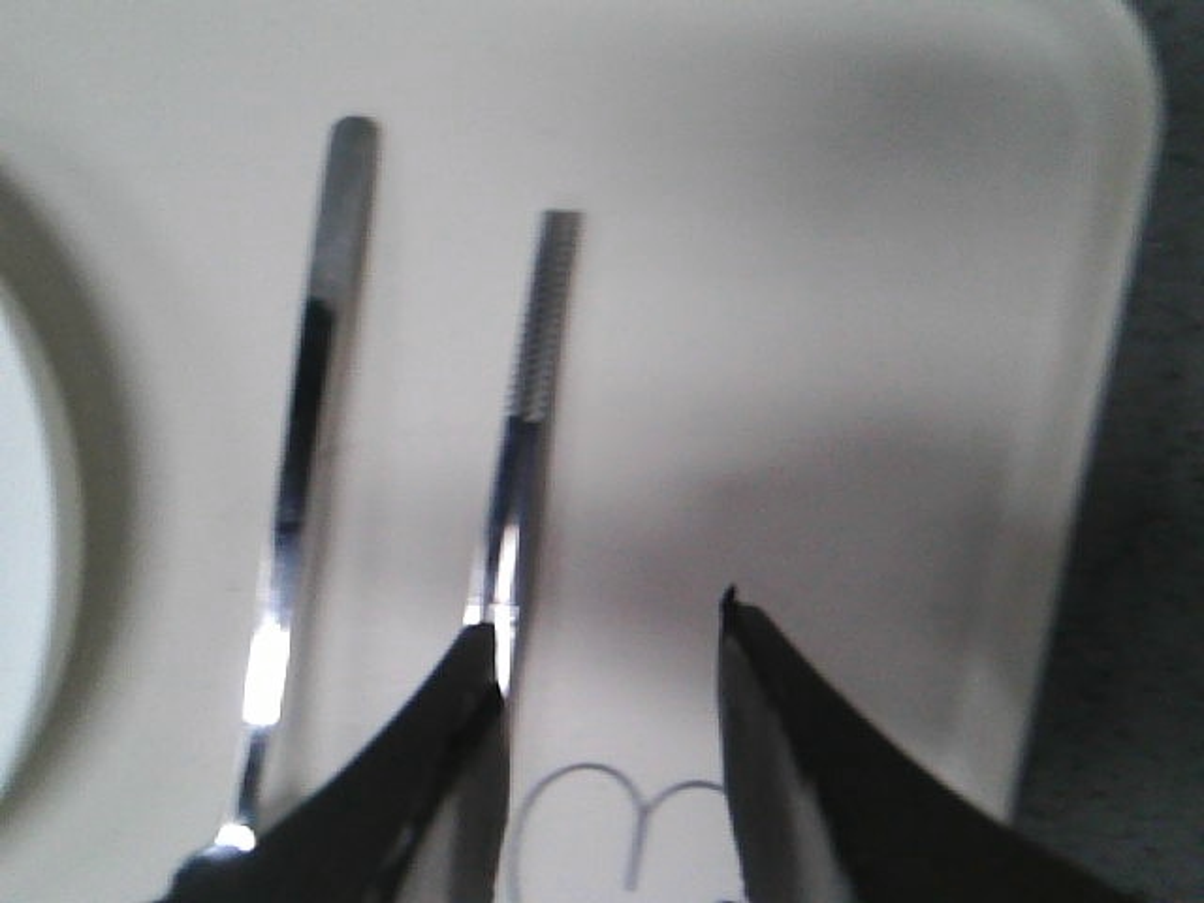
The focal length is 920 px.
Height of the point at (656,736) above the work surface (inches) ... 0.0
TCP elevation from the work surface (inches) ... 2.6
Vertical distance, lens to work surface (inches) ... 7.1
